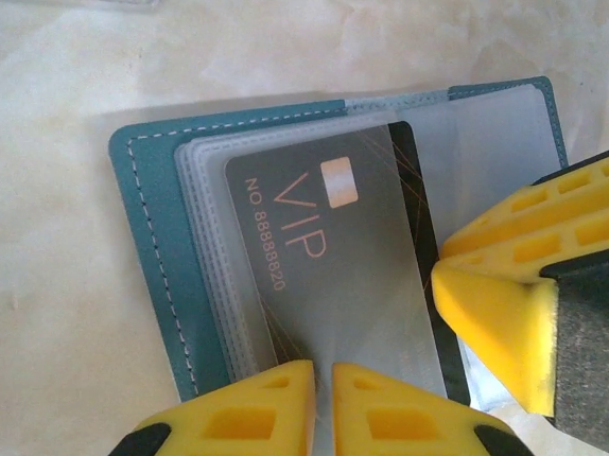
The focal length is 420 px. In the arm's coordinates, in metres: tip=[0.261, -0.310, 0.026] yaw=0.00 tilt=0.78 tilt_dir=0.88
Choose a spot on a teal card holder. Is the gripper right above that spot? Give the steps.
Teal card holder: at (150, 259)
Spot straight below the gripper: (294, 372)
Offset right in the picture ≈ -0.036 m
Offset up in the picture ≈ 0.027 m
Picture right, in the arm's axes = (cos(yaw), sin(yaw)) = (cos(0.00), sin(0.00)) = (1.000, 0.000)
Picture up, in the arm's axes = (-sin(yaw), cos(yaw)) = (0.000, 1.000)
Move = offset right * picture right + offset up * picture up = -0.036 * (1.000, 0.000) + 0.027 * (0.000, 1.000) = (-0.036, 0.027) m
Goal = tip + move = (0.261, -0.310) + (-0.036, 0.027) = (0.225, -0.283) m
Length of the move = sqrt((-0.036)^2 + 0.027^2) = 0.045 m
Lined up (within 0.02 m)? 0.045 >= 0.02, so no
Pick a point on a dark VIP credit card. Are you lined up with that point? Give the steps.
Dark VIP credit card: at (325, 259)
Spot straight below the gripper: (294, 372)
Offset right in the picture ≈ 0.001 m
Offset up in the picture ≈ 0.028 m
Picture right, in the arm's axes = (cos(yaw), sin(yaw)) = (cos(0.00), sin(0.00)) = (1.000, 0.000)
Picture up, in the arm's axes = (-sin(yaw), cos(yaw)) = (0.000, 1.000)
Move = offset right * picture right + offset up * picture up = 0.001 * (1.000, 0.000) + 0.028 * (0.000, 1.000) = (0.001, 0.028) m
Goal = tip + move = (0.261, -0.310) + (0.001, 0.028) = (0.262, -0.282) m
Length of the move = sqrt(0.001^2 + 0.028^2) = 0.028 m
Lined up (within 0.02 m)? 0.028 >= 0.02, so no
